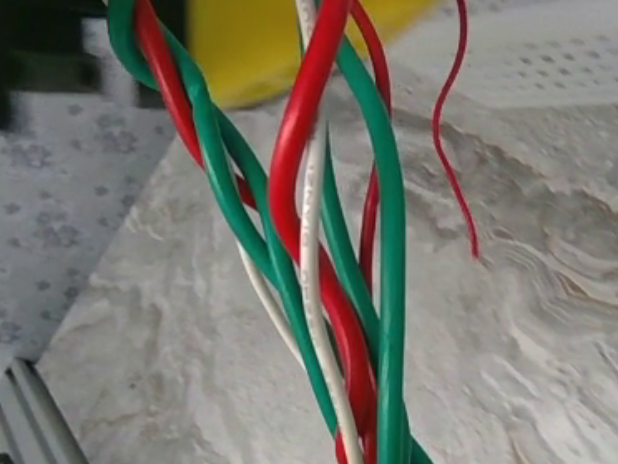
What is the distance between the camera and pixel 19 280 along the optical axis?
691 mm

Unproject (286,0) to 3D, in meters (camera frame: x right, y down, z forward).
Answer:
(-0.004, -0.043, 0.126)

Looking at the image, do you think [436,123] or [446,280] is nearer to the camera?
[446,280]

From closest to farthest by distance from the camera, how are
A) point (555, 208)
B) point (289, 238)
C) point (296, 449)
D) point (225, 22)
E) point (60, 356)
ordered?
point (289, 238)
point (225, 22)
point (555, 208)
point (296, 449)
point (60, 356)

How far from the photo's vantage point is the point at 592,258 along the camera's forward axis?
0.281m

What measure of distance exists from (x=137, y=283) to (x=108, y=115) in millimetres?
209

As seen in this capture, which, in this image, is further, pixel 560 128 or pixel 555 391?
pixel 560 128

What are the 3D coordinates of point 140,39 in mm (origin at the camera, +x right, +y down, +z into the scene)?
(-23, -26, 94)

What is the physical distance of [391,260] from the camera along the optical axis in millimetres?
84

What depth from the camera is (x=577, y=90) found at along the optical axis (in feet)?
0.969

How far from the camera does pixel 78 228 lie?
0.712 m

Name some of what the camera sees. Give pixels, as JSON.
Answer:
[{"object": "cables", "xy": [341, 207]}]

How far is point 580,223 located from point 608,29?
117mm

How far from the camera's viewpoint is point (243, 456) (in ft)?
1.259

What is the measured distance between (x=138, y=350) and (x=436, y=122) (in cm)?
30.1

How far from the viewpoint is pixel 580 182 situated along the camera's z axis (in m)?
0.305

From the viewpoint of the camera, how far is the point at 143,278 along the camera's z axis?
1.905ft

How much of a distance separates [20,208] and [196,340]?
30.2 centimetres
